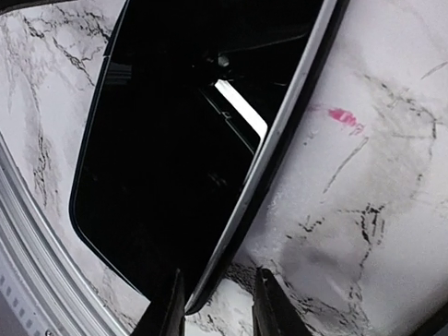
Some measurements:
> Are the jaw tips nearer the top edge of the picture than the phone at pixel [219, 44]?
No.
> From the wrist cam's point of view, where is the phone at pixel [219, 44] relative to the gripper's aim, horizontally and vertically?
To aim the arm at the phone at pixel [219, 44], jog it 0.0 in right and 2.7 in up.
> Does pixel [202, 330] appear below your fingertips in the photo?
Yes.
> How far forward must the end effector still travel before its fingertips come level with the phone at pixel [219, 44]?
The fingertips would come level with the phone at pixel [219, 44] after a forward move of 1.3 in.
